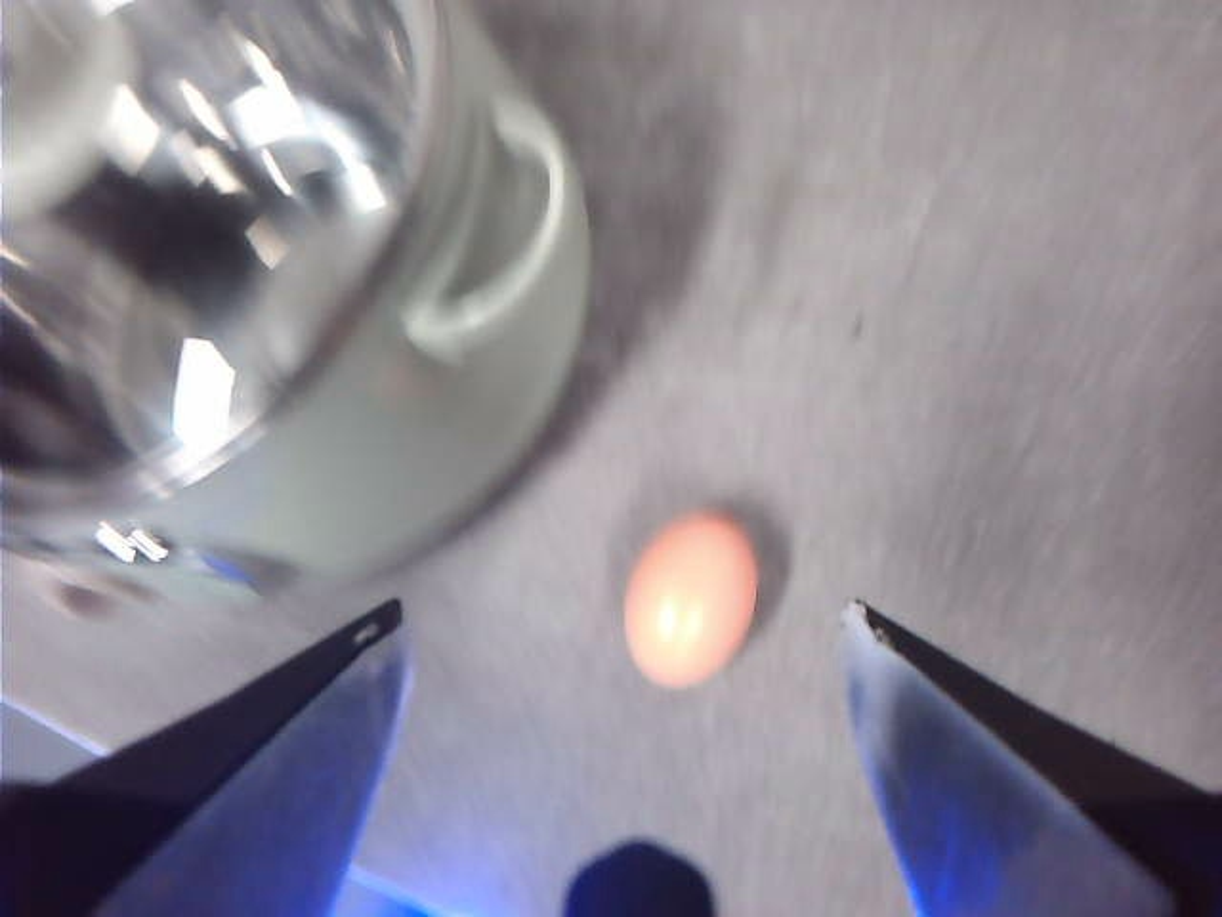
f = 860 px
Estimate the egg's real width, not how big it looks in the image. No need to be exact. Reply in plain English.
roughly 46mm
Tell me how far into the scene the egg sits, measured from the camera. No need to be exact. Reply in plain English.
Approximately 283mm.
